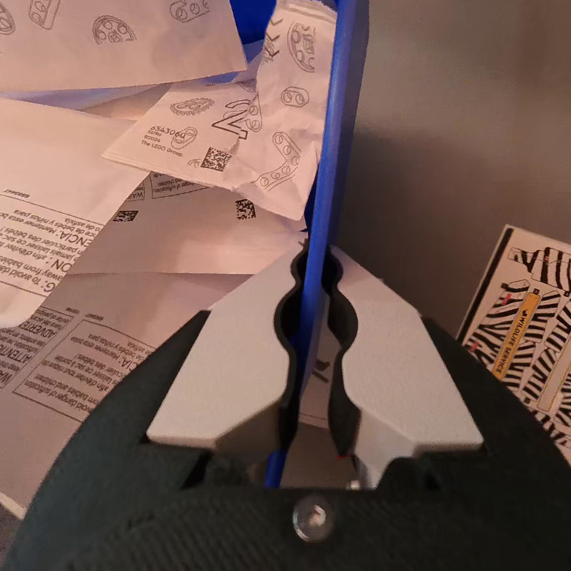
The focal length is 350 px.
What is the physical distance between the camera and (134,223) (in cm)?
19.6

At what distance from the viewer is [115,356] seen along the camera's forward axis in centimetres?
18.7

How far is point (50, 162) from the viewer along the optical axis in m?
0.167

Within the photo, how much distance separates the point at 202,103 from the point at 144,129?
3.1 centimetres

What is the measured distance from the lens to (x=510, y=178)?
22.4cm

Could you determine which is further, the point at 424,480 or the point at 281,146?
the point at 281,146

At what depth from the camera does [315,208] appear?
109mm

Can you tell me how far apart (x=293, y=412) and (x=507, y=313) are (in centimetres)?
22.0

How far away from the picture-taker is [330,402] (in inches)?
3.39

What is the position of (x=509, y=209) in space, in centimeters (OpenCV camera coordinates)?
(15.5, -5.3, 22.6)

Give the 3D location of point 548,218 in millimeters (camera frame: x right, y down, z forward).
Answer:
(178, -46, 219)

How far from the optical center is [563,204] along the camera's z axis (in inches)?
8.49

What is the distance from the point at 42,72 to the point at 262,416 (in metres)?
0.198

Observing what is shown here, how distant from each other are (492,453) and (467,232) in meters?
0.211

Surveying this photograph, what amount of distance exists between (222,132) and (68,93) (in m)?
0.116

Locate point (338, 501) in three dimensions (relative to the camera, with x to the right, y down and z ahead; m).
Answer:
(0.008, 0.032, 0.052)

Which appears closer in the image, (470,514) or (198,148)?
(470,514)

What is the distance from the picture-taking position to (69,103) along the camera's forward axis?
0.225 m

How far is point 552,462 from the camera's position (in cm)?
5.8

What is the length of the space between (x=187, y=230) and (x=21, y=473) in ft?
0.413
